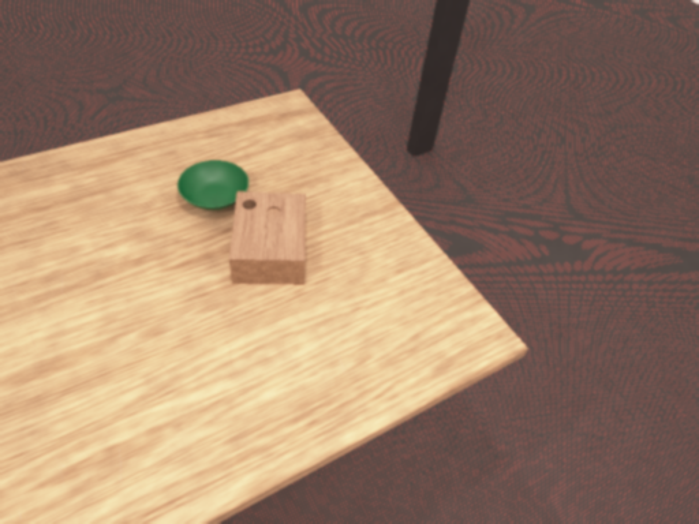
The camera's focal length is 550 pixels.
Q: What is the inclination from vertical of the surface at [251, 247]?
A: 90°.
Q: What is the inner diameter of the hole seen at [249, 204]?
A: 3.0 centimeters.
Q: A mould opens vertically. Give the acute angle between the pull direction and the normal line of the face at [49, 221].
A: 0°.
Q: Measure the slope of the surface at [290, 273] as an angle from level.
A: 90°.
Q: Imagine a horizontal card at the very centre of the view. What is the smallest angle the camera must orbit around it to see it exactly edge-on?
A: 49°.
